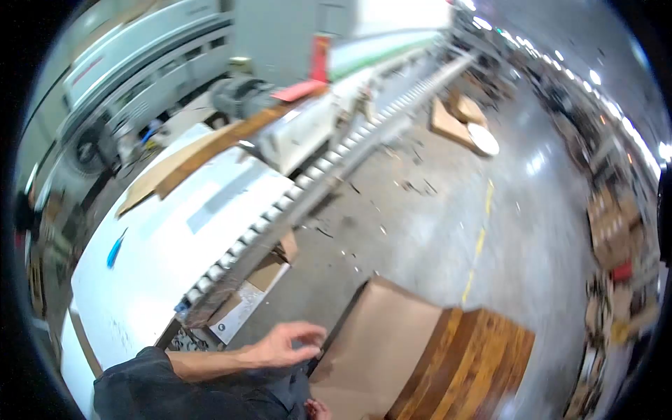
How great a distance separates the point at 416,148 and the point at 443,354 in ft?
6.065

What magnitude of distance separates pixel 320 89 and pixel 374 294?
111.2cm

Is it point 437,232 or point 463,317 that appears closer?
point 463,317

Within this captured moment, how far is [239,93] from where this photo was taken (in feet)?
2.909

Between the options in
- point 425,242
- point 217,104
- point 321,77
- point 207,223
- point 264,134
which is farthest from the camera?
point 425,242

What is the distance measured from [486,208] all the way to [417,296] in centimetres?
123.8

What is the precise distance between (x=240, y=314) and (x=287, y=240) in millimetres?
487

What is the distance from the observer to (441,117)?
2328 millimetres

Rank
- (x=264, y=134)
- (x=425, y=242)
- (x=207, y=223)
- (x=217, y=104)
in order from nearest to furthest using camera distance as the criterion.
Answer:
(x=207, y=223) → (x=264, y=134) → (x=217, y=104) → (x=425, y=242)

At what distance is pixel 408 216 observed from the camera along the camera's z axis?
1.654m

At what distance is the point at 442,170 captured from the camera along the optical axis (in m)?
1.988

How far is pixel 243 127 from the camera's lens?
0.662 metres

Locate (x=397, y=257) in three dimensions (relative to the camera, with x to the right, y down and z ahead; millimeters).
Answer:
(364, 320, 1460)

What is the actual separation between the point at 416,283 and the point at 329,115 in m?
1.199

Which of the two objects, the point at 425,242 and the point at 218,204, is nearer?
the point at 218,204

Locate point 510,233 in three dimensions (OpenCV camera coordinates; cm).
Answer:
(165.5, 22.2, 170.9)

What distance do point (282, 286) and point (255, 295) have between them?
0.215 metres

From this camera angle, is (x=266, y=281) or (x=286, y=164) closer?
(x=286, y=164)

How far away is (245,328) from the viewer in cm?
109.1

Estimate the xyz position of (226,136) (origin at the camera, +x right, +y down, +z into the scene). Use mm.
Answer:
(-416, -262, 644)

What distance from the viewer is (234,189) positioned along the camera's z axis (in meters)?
0.678

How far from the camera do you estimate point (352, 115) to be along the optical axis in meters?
1.232

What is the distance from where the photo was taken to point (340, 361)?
0.974 m
